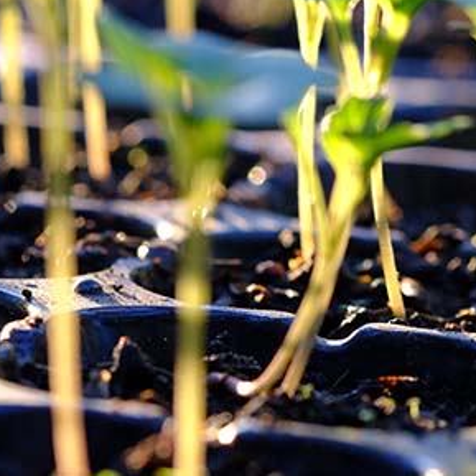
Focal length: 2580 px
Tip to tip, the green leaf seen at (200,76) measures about 18 millimeters.
